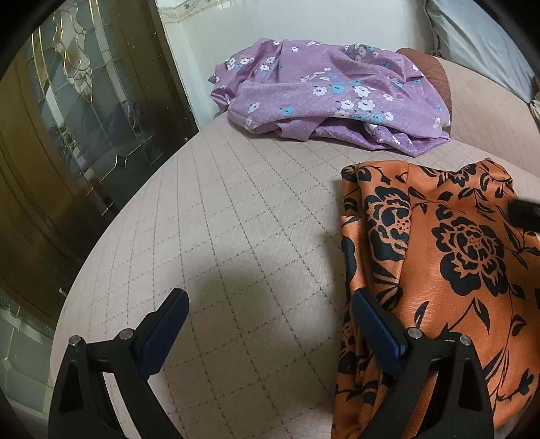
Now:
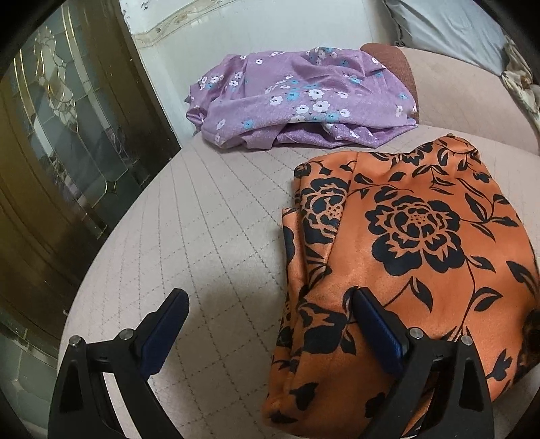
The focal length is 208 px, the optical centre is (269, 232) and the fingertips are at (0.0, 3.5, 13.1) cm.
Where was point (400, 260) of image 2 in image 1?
[463, 280]
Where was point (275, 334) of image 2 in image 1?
[330, 357]
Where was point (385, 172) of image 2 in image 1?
[433, 188]
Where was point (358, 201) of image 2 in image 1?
[422, 216]
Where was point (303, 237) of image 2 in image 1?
[371, 252]
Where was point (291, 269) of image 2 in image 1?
[352, 286]
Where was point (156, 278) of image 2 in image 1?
[175, 275]
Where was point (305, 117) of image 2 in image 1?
[350, 113]
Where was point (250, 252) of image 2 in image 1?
[293, 256]
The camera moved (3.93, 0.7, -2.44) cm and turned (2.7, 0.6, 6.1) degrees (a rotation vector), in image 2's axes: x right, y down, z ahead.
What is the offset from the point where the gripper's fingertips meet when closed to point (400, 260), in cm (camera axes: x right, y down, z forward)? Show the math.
Same point in image 1: (463, 280)
Lens distortion: too large to triangulate
Depth ~ 10.2 cm
Right of the camera ~ 7.6 cm
Down from the camera ~ 1.6 cm
Offset = (right, down, depth) - fingertips = (7.6, 1.6, 10.2) - (0.0, 3.5, 13.1) = (7.6, -1.9, -2.9) cm
Between the fingers? no
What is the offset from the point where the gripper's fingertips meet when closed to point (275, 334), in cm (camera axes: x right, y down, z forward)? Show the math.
Same point in image 1: (330, 357)
Lens distortion: too large to triangulate
Depth ~ 13.7 cm
Right of the camera ~ 0.5 cm
Down from the camera ~ 7.4 cm
Offset = (right, down, depth) - fingertips = (0.5, 7.4, 13.7) - (0.0, 3.5, 13.1) = (0.5, 3.9, 0.6) cm
Between the fingers? no
